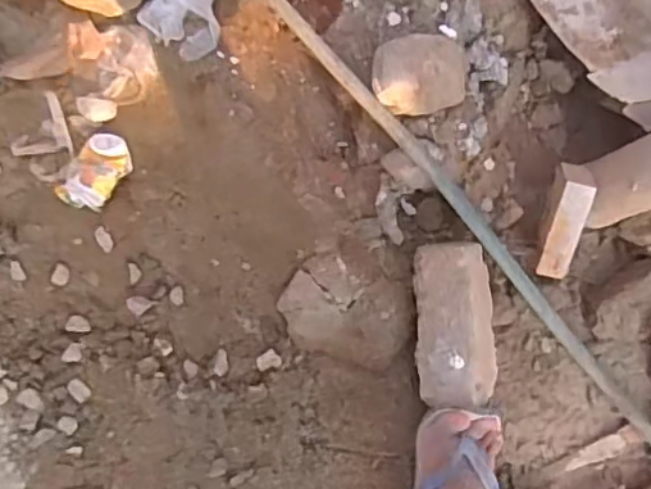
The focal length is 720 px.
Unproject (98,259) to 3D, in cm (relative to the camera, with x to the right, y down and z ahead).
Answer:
(-30.4, 2.0, 97.1)

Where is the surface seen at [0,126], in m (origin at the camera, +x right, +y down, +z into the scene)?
(-0.449, -0.163, 1.003)

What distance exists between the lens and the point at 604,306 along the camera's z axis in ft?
3.036

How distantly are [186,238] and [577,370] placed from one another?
1.809ft

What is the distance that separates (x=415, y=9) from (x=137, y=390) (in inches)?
24.22

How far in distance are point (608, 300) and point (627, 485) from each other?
0.245m

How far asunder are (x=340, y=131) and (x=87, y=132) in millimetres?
342

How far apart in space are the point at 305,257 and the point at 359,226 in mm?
82

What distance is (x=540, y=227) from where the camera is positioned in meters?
0.956

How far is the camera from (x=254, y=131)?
96.0 cm

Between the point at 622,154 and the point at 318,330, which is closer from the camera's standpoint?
the point at 622,154

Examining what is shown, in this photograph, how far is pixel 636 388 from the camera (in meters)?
0.951

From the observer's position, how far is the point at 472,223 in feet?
3.009

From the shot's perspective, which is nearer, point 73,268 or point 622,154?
point 622,154

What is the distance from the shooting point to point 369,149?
93.8cm

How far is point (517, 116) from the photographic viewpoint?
0.950 metres

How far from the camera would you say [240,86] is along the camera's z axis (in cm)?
98.3

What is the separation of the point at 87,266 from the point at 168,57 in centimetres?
30.2

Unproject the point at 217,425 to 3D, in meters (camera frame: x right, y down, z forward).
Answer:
(-0.140, 0.234, 0.941)

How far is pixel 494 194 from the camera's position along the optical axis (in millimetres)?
953
